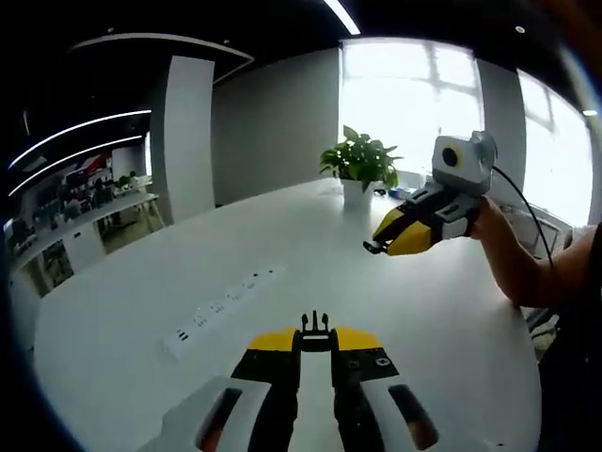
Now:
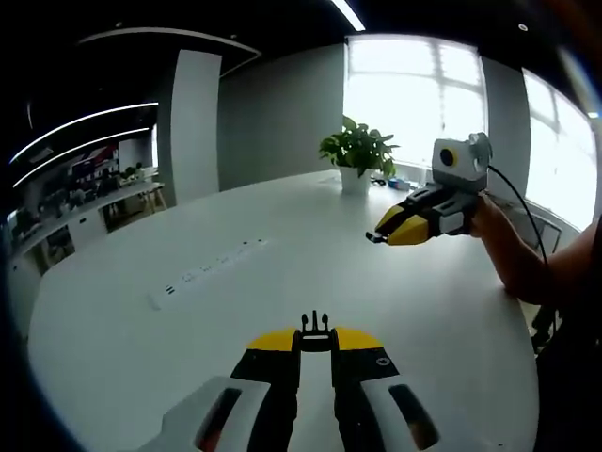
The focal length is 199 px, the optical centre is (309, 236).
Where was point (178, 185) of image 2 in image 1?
[173, 196]
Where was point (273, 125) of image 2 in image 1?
[267, 133]
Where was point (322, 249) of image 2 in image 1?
[337, 276]
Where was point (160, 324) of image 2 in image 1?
[179, 373]
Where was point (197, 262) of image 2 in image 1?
[206, 296]
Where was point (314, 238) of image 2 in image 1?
[327, 264]
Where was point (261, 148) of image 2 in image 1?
[256, 156]
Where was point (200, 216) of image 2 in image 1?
[201, 237]
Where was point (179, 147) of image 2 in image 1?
[173, 157]
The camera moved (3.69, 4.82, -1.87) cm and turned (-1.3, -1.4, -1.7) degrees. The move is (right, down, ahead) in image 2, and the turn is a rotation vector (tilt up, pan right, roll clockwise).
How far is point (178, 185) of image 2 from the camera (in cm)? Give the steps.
In image 1: (173, 196)
Lens distortion: too large to triangulate
Estimated depth ≈ 200.2 cm
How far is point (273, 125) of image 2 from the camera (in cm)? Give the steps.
In image 1: (267, 133)
Lens distortion: too large to triangulate
Estimated depth ≈ 255.9 cm
